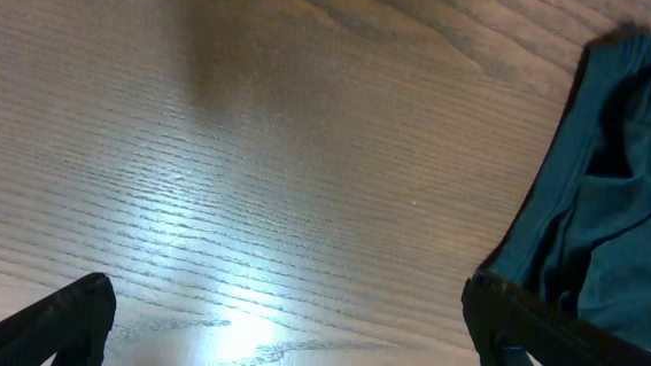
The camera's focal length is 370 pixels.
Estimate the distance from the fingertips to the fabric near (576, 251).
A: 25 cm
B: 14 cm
A
